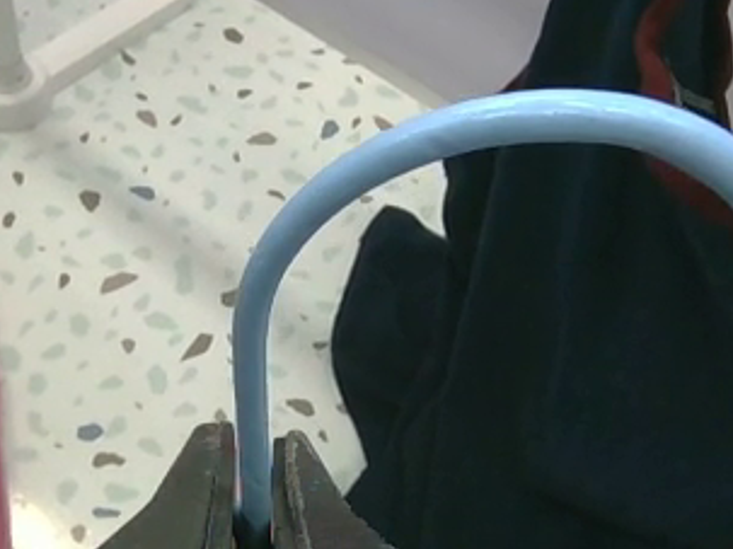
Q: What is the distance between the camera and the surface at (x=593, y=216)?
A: 43.3 cm
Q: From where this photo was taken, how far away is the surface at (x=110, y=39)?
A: 74.1 cm
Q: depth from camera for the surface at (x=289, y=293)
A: 65.3 cm
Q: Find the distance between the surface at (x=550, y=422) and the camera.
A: 46.7 cm
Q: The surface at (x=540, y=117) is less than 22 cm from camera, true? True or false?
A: true
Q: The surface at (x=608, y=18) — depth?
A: 40.1 cm
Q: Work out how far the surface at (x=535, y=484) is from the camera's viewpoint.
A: 48.3 cm
